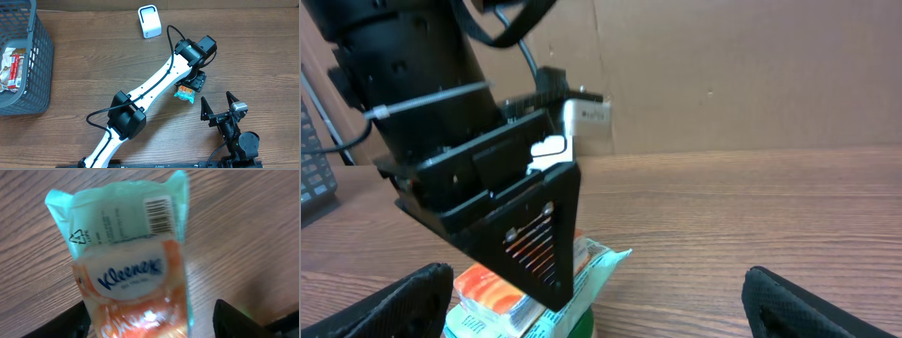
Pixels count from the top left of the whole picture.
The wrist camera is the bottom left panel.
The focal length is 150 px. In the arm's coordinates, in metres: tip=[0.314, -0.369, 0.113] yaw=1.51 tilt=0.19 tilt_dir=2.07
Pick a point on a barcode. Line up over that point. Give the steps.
Barcode: pixel (158, 214)
Spot straight below the gripper: (148, 308)
Gap right in the picture ≈ 0.008 m
Gap up in the picture ≈ 0.056 m
Picture right, in the arm's axes = (cos(yaw), sin(yaw)) = (cos(1.51), sin(1.51)) = (0.061, 0.998)
Picture up, in the arm's axes = (-sin(yaw), cos(yaw)) = (-0.998, 0.061)
Move = gap right × picture right + gap up × picture up = 0.008 × (0.061, 0.998) + 0.056 × (-0.998, 0.061) = (-0.055, 0.011) m
Goal = tip + move = (0.314, -0.369) + (-0.055, 0.011) = (0.259, -0.358) m
Length of the move = √((-0.055)² + 0.011²) = 0.056 m
Lined up before moving (within 0.02 m)? 0.056 ≥ 0.02, so no
